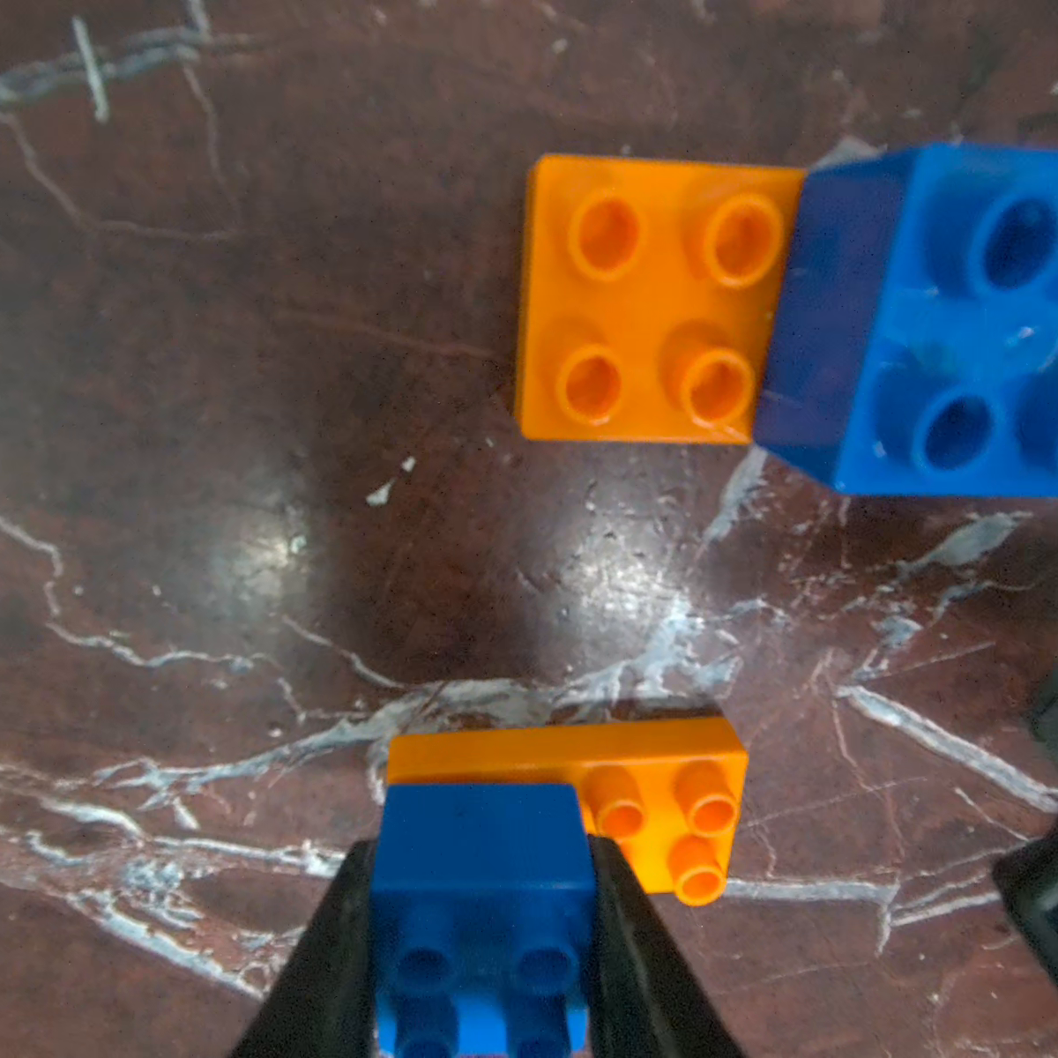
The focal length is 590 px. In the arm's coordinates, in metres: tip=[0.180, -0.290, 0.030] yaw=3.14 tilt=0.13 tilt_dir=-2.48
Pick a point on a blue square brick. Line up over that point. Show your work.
Blue square brick: at (476, 823)
Spot straight below the gripper: (478, 862)
Offset right in the picture ≈ 0.000 m
Offset up in the picture ≈ 0.009 m
Picture right, in the arm's axes = (cos(yaw), sin(yaw)) = (cos(3.14), sin(3.14)) = (-1.000, 0.002)
Picture up, in the arm's axes = (-sin(yaw), cos(yaw)) = (-0.002, -1.000)
Move = offset right * picture right + offset up * picture up = 0.000 * (-1.000, 0.002) + 0.009 * (-0.002, -1.000) = (0.000, -0.009) m
Goal = tip + move = (0.180, -0.290) + (0.000, -0.009) = (0.180, -0.299) m
Length of the move = sqrt(0.000^2 + (-0.009)^2) = 0.009 m
Lined up before moving (within 0.02 m)? 0.009 < 0.02, so yes
